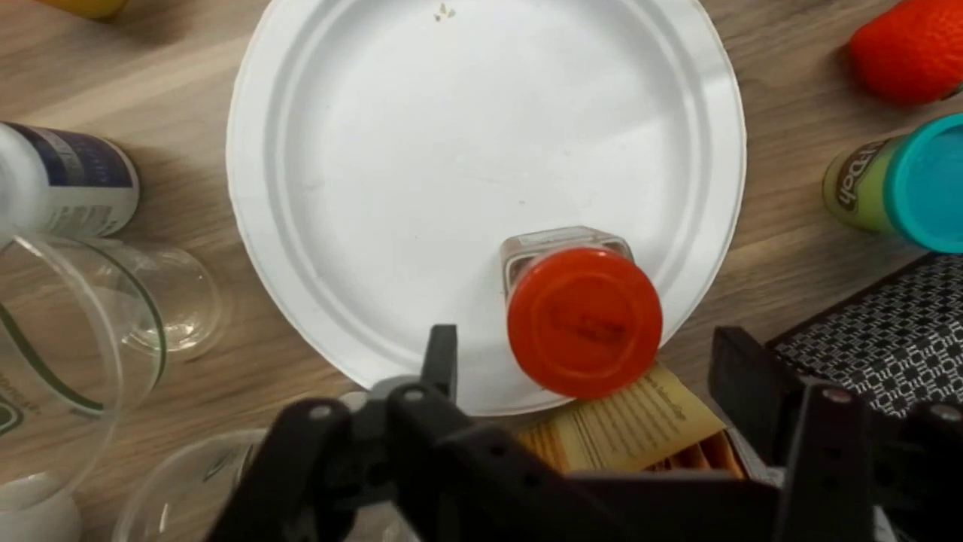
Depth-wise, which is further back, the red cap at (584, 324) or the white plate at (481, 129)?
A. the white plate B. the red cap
A
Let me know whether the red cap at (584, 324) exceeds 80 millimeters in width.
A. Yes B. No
B
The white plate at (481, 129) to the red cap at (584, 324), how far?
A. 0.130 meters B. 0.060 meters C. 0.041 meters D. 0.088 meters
A
